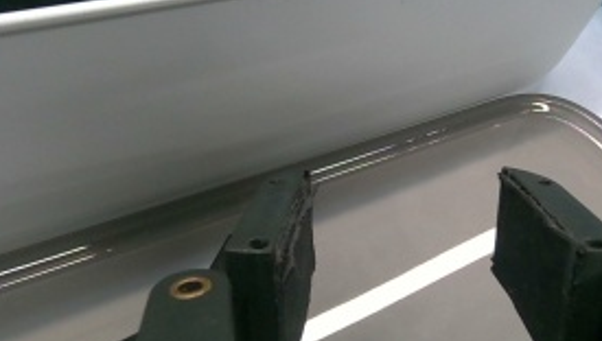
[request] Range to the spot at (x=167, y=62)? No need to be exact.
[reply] 11 centimeters
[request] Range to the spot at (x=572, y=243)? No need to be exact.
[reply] 6 centimeters
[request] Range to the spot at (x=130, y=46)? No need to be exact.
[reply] 10 centimeters
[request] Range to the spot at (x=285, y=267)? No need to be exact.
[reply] 8 centimeters
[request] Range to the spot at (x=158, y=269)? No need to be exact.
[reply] 14 centimeters
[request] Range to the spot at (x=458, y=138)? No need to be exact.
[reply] 18 centimeters
